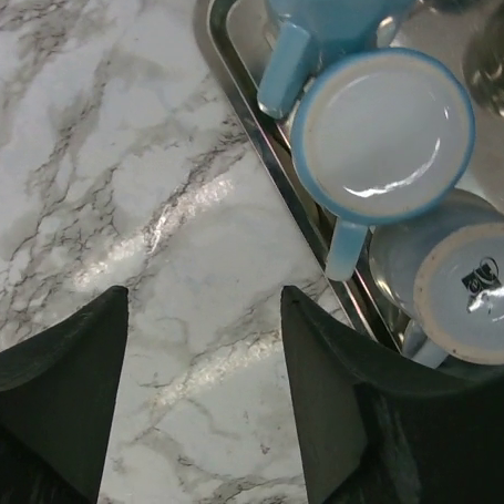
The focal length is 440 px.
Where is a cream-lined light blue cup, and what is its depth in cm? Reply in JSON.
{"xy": [381, 135], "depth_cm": 19.6}
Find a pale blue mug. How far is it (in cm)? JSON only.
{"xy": [327, 16], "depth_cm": 19.9}
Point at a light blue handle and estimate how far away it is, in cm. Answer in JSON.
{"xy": [292, 60], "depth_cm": 21.9}
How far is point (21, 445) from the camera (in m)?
0.070
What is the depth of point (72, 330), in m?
0.104
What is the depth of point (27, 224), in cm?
34.9
